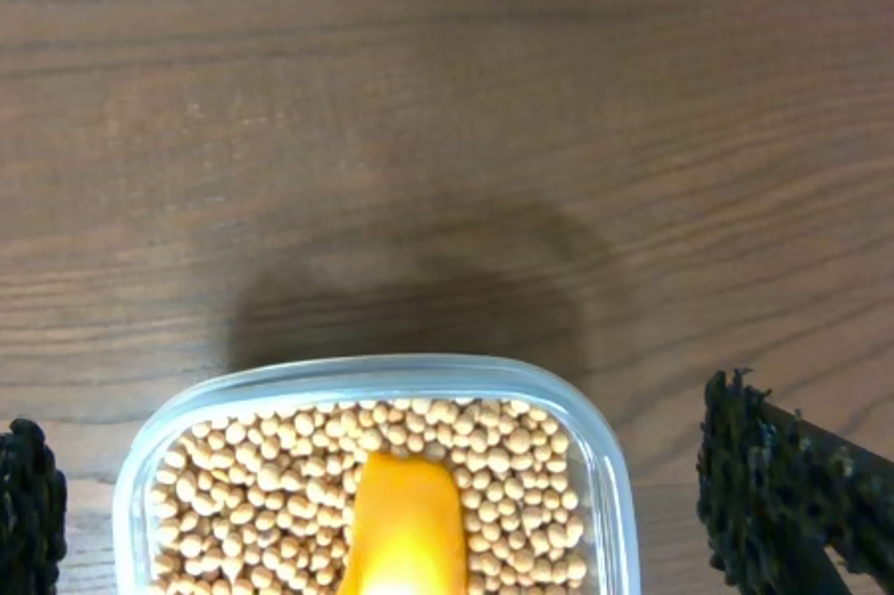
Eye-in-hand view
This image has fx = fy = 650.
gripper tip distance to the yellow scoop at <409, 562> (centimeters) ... 10.9
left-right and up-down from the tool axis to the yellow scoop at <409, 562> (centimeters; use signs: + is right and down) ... (1.5, 9.2)
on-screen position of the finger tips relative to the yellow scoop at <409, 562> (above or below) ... above
